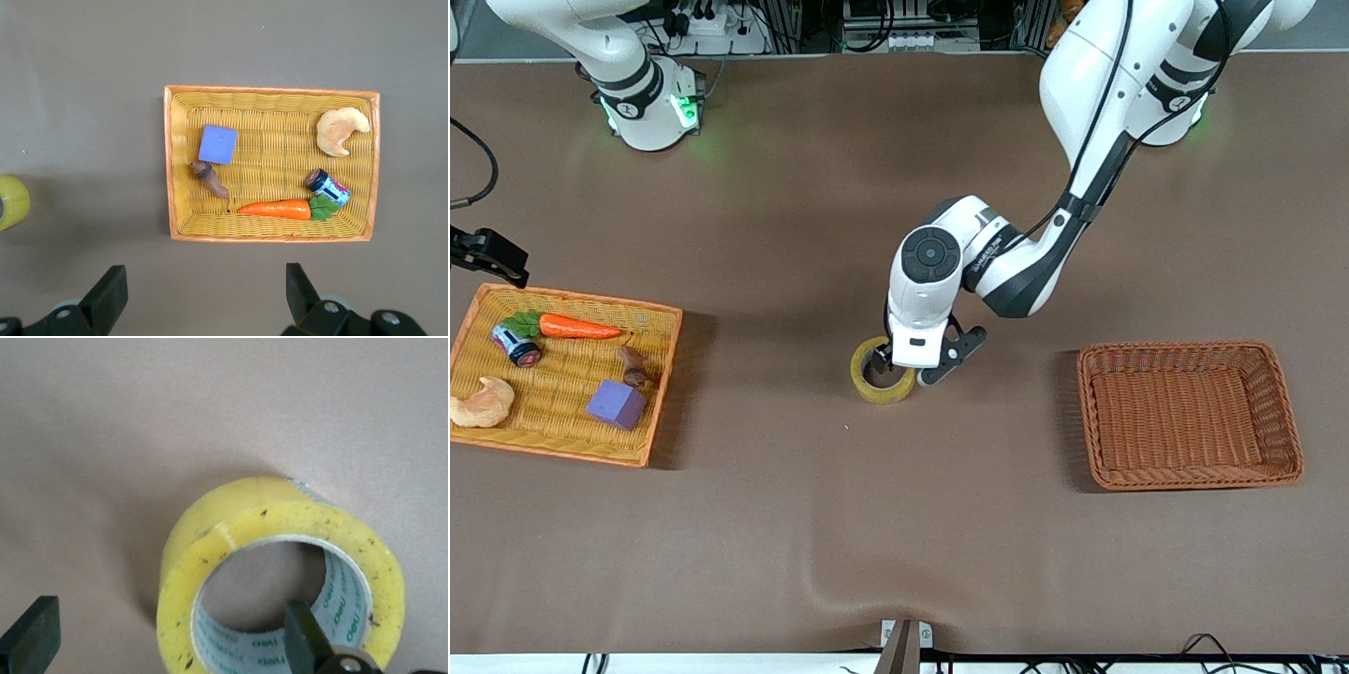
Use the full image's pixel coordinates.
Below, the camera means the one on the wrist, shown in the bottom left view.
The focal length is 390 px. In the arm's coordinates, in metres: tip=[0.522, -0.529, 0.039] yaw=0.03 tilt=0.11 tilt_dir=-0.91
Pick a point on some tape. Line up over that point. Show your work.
Tape: at (204, 560)
Spot straight below the gripper: (173, 620)
Offset right in the picture: about 0.013 m
Offset up in the picture: about 0.032 m
Picture right, in the arm's axes = (cos(yaw), sin(yaw)) = (cos(0.03), sin(0.03)) = (1.000, 0.030)
Picture up, in the arm's axes = (-sin(yaw), cos(yaw)) = (-0.030, 1.000)
Move = offset right * picture right + offset up * picture up = 0.013 * (1.000, 0.030) + 0.032 * (-0.030, 1.000) = (0.012, 0.032) m
New position = tip + move = (0.522, -0.529) + (0.012, 0.032) = (0.534, -0.497) m
Distance to move = sqrt(0.012^2 + 0.032^2) = 0.034 m
Lined up before moving (within 0.02 m)? 0.034 >= 0.02, so no
